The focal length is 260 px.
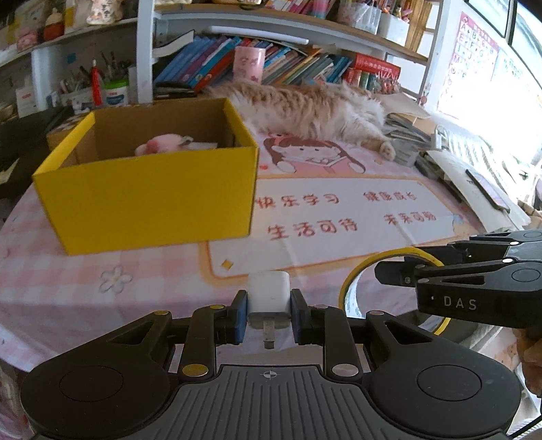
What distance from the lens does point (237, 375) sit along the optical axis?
57 mm

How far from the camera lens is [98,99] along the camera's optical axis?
21.23 inches

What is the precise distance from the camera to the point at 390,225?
371 millimetres

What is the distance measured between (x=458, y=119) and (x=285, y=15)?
1.308 m

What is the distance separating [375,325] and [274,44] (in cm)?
81.2

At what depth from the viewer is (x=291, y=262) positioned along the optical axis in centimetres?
28.7

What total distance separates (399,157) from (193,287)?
575 mm

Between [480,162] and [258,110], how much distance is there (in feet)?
4.435

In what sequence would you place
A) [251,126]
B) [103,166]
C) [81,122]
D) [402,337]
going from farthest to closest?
1. [251,126]
2. [81,122]
3. [103,166]
4. [402,337]

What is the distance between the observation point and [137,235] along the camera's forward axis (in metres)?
0.255

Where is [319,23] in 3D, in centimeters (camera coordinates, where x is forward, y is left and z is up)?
(57.2, -14.0, 57.5)

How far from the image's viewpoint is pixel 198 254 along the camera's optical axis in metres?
0.278

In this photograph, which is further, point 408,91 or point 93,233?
point 408,91

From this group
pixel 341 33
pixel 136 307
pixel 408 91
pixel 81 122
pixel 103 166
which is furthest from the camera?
pixel 408 91

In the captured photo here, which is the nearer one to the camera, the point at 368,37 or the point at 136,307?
the point at 136,307

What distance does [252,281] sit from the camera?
13.8 centimetres

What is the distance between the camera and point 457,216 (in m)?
0.441

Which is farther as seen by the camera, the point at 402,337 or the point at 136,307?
the point at 136,307

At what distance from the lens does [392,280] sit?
171 millimetres

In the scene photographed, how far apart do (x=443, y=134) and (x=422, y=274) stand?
0.778m

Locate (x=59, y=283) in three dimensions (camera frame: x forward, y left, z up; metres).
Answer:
(0.208, 0.239, -0.068)

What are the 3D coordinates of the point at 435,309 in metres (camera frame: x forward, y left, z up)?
(0.121, -0.097, -0.051)

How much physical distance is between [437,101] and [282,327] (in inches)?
60.33
